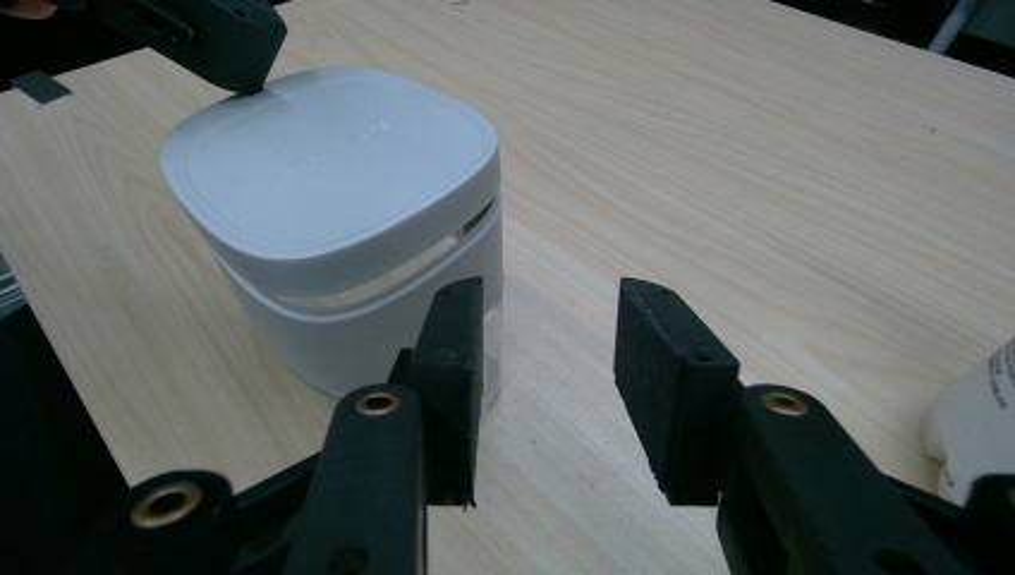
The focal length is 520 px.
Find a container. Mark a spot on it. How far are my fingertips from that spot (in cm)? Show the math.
Where the fingertips would meet: at (548, 317), depth ≈ 11.2 cm
Container: at (333, 173), depth ≈ 13.0 cm
Forward = object depth - fingertip depth = 13.0 - 11.2 = 1.8 cm
Right of the fingertips ≈ -5.2 cm
Down from the fingertips ≈ -3.5 cm
Distance = √(forward² + right² + down²) = √(1.8² + (-5.2)² + (-3.5)²) = 6.5 cm
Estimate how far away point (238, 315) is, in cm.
24.4
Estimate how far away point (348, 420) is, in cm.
6.6
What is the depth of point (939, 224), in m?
0.293
